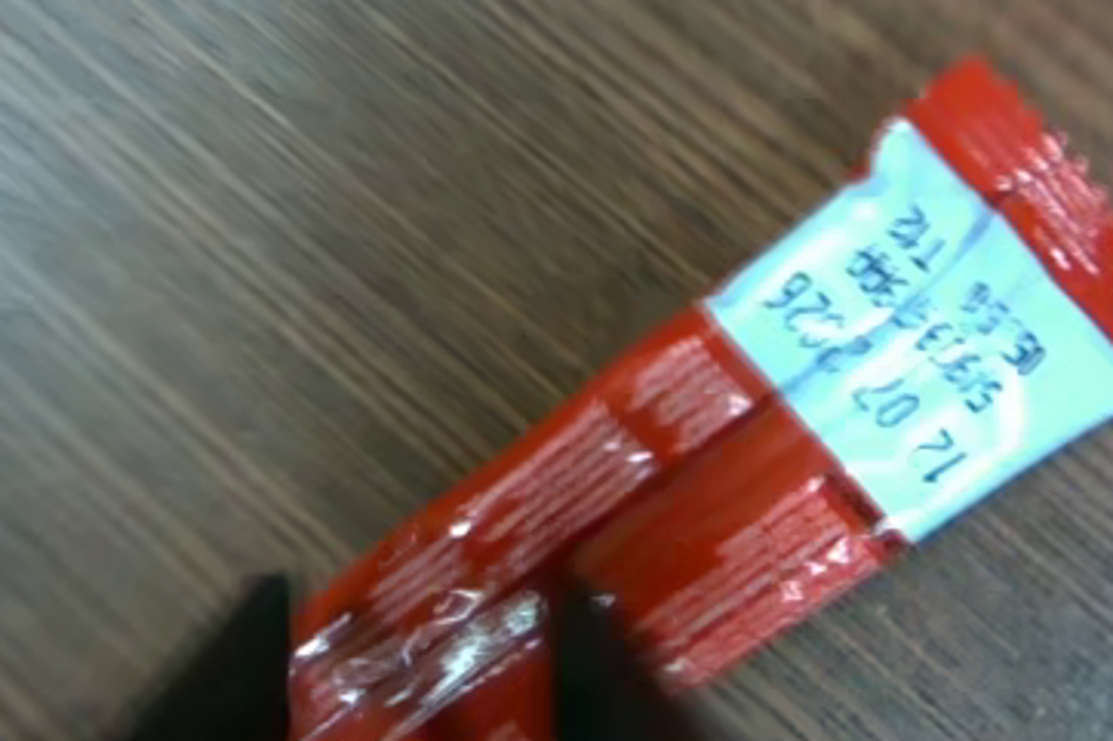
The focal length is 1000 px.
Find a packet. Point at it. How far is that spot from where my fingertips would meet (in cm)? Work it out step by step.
Where the fingertips would meet: at (415, 621), depth ≈ 9.5 cm
Packet: at (957, 321), depth ≈ 8.6 cm
Forward = object depth - fingertip depth = 8.6 - 9.5 = -0.9 cm
Right of the fingertips ≈ 4.7 cm
Down from the fingertips ≈ -2.9 cm
Straight-line distance = √(forward² + right² + down²) = √((-0.9)² + 4.7² + (-2.9)²) = 5.6 cm
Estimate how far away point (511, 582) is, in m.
0.093
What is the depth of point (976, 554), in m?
0.096
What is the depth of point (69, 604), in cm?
12.3
